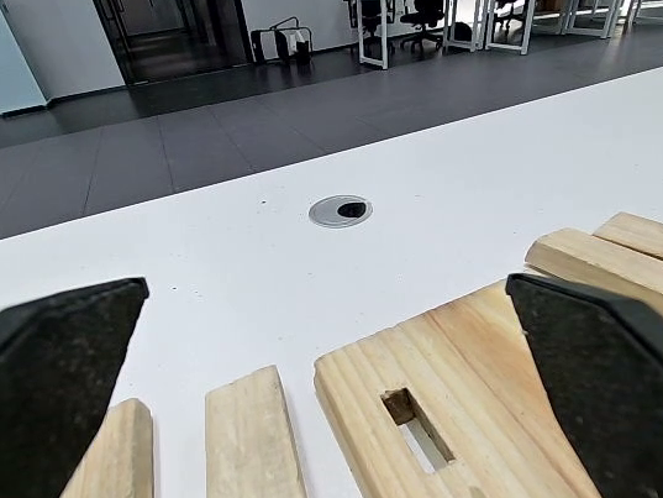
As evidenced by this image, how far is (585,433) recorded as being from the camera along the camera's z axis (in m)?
0.07

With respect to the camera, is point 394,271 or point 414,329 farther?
point 394,271

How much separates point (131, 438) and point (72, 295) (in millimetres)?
150

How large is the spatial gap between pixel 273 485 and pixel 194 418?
64 millimetres

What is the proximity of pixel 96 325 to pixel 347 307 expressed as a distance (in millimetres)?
194

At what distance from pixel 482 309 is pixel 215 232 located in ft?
0.85

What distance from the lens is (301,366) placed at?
22.0 cm

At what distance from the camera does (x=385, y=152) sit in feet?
1.65

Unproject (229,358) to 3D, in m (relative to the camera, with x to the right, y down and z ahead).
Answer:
(-0.064, 0.069, 0.232)

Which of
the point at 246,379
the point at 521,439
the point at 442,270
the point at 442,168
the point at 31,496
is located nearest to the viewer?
the point at 31,496

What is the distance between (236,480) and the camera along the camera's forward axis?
0.16 meters

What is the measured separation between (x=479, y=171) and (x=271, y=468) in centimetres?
38.5

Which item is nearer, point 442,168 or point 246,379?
point 246,379

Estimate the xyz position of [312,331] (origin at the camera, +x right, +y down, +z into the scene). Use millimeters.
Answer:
(-12, 55, 245)

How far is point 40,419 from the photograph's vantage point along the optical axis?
63 millimetres

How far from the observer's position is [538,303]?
80 millimetres

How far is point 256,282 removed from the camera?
299 millimetres

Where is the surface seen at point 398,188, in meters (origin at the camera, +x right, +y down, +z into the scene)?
(0.074, -0.066, 0.414)

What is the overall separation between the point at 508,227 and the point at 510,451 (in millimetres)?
225

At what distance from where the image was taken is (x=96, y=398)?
78 mm

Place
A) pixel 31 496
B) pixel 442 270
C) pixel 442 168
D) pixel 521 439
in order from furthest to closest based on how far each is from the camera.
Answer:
pixel 442 168 → pixel 442 270 → pixel 521 439 → pixel 31 496

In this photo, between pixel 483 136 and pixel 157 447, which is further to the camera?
pixel 483 136

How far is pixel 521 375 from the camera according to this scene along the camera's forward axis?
16.9 cm
